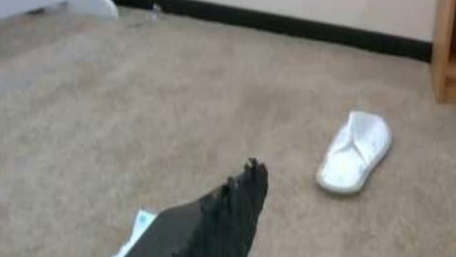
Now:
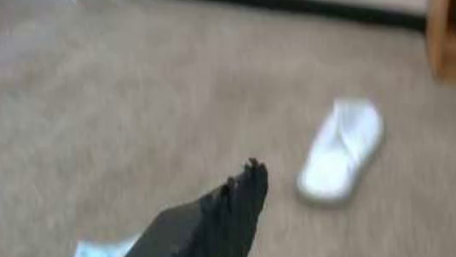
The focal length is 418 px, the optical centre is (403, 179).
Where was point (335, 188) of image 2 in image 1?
[349, 182]
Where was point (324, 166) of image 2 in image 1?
[339, 165]
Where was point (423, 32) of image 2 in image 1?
[428, 59]
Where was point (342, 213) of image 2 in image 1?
[354, 203]
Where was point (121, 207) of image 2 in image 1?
[168, 186]
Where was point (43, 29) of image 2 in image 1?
[92, 41]
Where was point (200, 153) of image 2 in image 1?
[232, 149]
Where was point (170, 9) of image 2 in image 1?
[200, 30]
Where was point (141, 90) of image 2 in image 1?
[179, 96]
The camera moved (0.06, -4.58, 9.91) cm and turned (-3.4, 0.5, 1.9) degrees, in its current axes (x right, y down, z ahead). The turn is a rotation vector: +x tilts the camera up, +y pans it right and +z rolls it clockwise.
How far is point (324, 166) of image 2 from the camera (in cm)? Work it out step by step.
Match in image 1: (339, 165)
Lens distortion: small
Corrected for the turn = (339, 165) rotated by (3.4, -0.5, -1.9) degrees = (334, 142)
Parallax in y = 142 - 166 = -24 px
Pixels from centre = 142 - 179 = -37 px
Depth = (focal length · move down - pixels from centre · move ahead) / parallax = (418 · (-4.58) - (-37) · 9.91) / (-24) = (-1914.44 - (-366.67)) / (-24) = -1547.77 / (-24) = 64.5 cm
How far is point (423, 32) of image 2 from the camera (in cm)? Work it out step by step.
Match in image 1: (428, 59)
Lens distortion: small, but non-square pixels can throw off triangulation
Depth ≈ 130.2 cm
